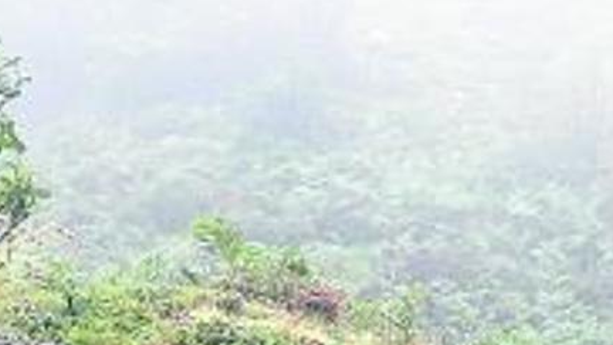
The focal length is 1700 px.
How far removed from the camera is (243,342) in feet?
31.6

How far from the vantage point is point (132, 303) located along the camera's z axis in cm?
1015

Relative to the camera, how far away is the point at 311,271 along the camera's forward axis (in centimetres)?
1303

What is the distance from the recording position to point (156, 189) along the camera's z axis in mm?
26620

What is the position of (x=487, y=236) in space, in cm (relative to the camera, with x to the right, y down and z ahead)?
(267, 94, 2504)

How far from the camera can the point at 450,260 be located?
24.1m

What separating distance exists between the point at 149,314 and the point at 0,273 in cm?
383

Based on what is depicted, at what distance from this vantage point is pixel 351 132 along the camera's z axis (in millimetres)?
29364

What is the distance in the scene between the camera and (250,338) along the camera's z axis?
974 cm

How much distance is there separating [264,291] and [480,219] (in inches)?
555

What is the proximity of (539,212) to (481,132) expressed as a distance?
3489mm

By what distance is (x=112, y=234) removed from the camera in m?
24.8

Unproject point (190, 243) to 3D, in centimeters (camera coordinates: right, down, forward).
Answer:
(-149, 92, 2194)

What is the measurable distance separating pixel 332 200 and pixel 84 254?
15.7ft

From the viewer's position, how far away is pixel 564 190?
27.4 m

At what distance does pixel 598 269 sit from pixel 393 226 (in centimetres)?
306

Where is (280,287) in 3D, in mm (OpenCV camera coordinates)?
(-187, 820, 12117)

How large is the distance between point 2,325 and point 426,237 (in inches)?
723
